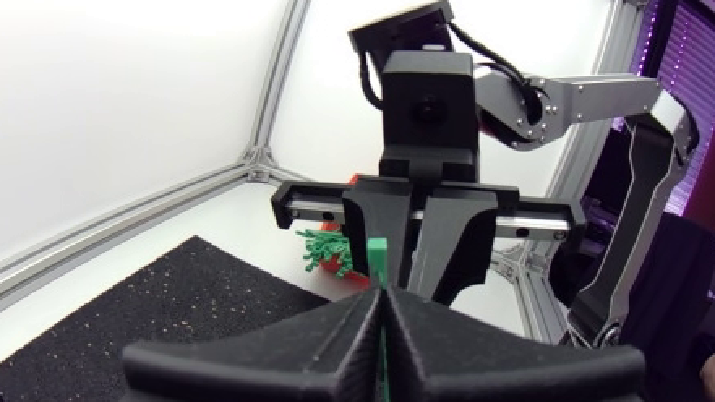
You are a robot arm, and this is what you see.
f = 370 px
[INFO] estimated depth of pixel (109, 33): 37.2 cm
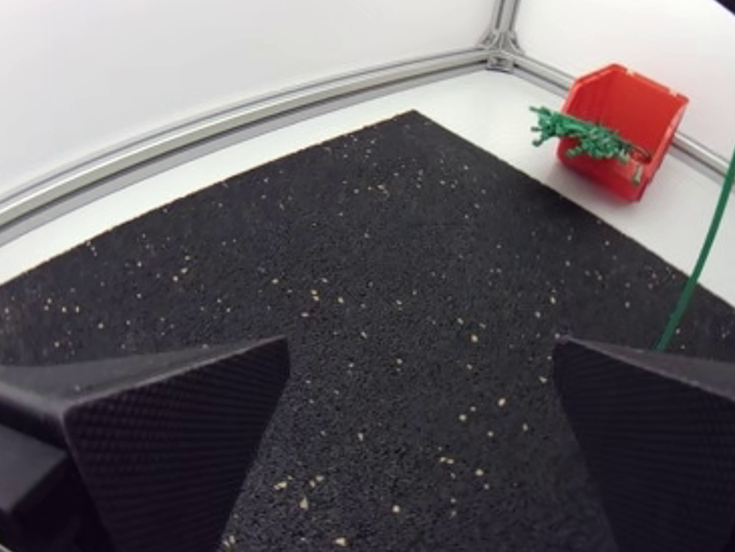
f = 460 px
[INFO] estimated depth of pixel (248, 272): 38.1 cm
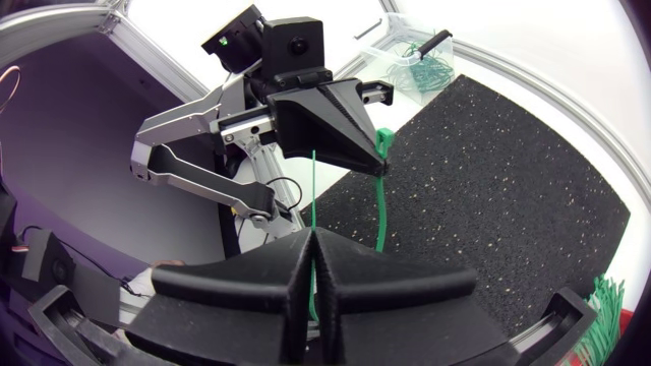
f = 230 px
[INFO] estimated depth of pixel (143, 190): 137.9 cm
